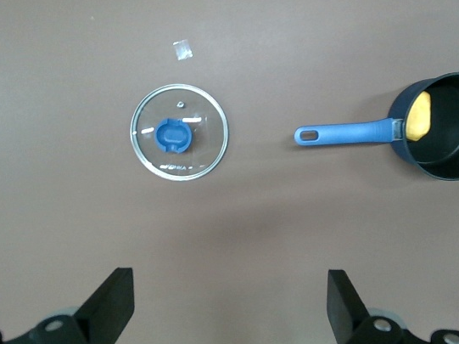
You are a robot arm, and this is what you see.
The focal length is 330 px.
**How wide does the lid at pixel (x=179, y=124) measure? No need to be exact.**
The breadth of the lid at pixel (x=179, y=124) is about 17 cm.

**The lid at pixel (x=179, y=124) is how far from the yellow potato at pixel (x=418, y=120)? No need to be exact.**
As the crow flies, the yellow potato at pixel (x=418, y=120) to the lid at pixel (x=179, y=124) is 40 cm.

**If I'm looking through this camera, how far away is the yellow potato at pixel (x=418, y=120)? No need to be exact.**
Measured from the camera, the yellow potato at pixel (x=418, y=120) is 55 cm away.

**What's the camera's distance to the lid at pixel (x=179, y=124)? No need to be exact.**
The camera sees the lid at pixel (x=179, y=124) at a depth of 55 cm.

